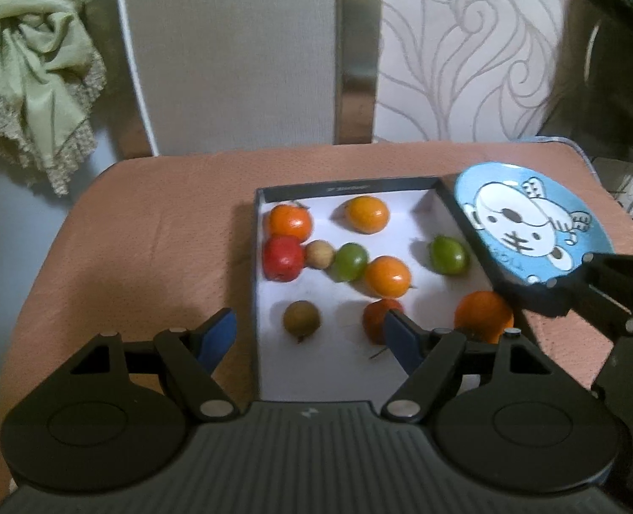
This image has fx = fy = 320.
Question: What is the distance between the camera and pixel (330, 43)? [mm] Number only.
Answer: 334

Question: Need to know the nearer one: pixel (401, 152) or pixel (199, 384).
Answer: pixel (199, 384)

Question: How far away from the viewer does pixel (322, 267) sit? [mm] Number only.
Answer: 239

